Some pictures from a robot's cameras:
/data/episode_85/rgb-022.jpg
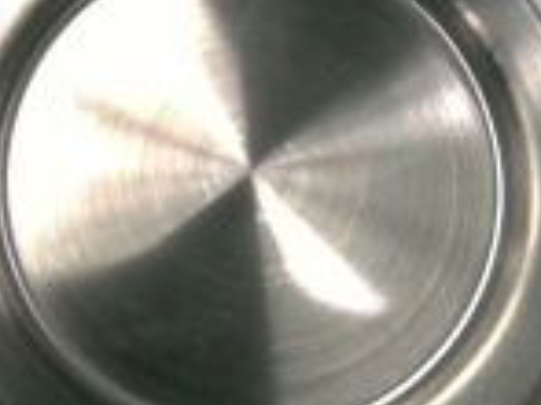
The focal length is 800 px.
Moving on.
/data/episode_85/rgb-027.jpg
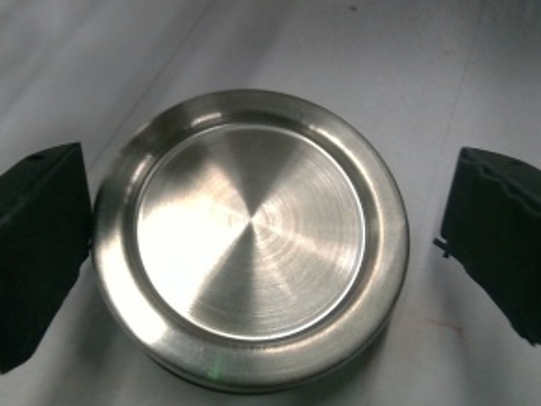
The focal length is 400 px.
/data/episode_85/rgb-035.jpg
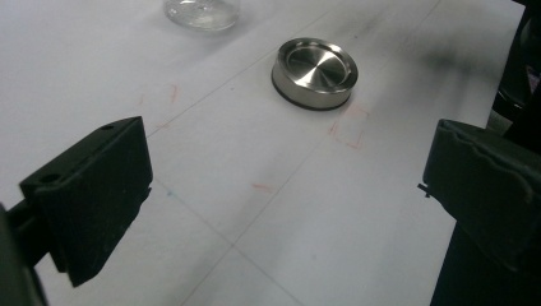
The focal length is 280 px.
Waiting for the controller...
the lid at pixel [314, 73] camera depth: 23 cm
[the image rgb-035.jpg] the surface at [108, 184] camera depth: 7 cm
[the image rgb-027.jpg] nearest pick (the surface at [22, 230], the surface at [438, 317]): the surface at [22, 230]
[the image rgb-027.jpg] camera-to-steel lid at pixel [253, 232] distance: 9 cm
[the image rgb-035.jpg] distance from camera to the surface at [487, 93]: 28 cm
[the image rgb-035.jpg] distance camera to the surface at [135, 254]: 15 cm
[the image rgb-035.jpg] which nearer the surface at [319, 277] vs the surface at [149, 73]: the surface at [319, 277]
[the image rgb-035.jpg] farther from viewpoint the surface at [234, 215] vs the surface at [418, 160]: the surface at [418, 160]
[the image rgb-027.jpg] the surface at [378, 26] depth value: 15 cm
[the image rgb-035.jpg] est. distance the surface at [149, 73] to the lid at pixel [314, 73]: 13 cm
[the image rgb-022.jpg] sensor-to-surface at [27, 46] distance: 9 cm
